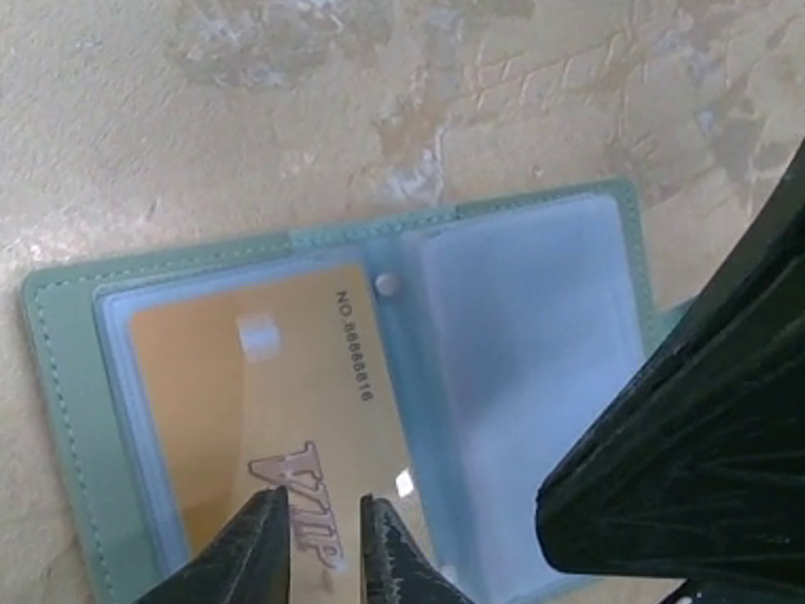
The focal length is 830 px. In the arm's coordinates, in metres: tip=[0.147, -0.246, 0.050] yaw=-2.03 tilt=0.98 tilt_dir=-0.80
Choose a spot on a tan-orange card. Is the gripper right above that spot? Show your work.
Tan-orange card: pixel (238, 393)
Going straight down, the gripper lands at: (250, 498)
Gap right in the image ≈ -0.008 m
Gap up in the image ≈ 0.022 m
Image right, in the arm's axes = (cos(yaw), sin(yaw)) = (cos(-2.03), sin(-2.03)) = (-0.443, -0.896)
Image up, in the arm's axes = (-sin(yaw), cos(yaw)) = (0.896, -0.443)
Move = gap right × image right + gap up × image up = -0.008 × (-0.443, -0.896) + 0.022 × (0.896, -0.443) = (0.023, -0.003) m
Goal = tip + move = (0.147, -0.246) + (0.023, -0.003) = (0.170, -0.249) m
Distance to move = √(0.023² + (-0.003)²) = 0.023 m
Lined up (within 0.02 m)? 0.023 ≥ 0.02, so no
